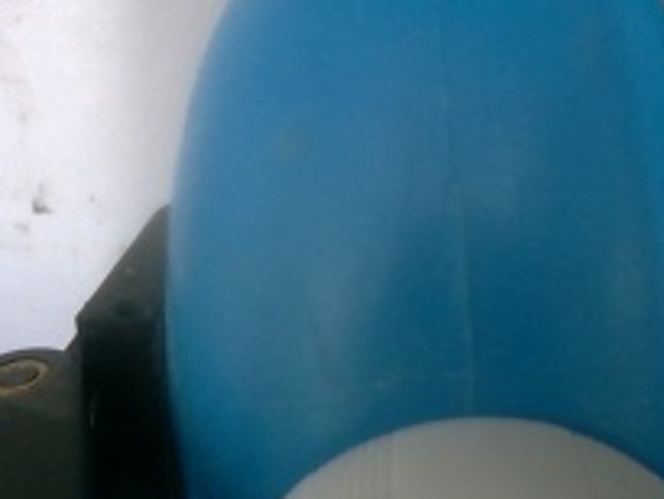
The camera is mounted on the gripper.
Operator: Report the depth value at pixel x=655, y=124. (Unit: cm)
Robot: Somewhere near 6.8 centimeters.
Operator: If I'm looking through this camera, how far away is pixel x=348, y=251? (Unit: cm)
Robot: Its depth is about 6.7 centimeters.
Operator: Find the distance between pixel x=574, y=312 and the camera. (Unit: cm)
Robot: 6.5 centimeters, roughly.
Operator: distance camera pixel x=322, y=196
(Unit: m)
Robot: Maybe 0.068 meters.
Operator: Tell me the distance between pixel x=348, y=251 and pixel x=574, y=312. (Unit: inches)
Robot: Straight line: 0.9 inches.
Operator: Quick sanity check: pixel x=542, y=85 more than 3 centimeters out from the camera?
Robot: Yes.
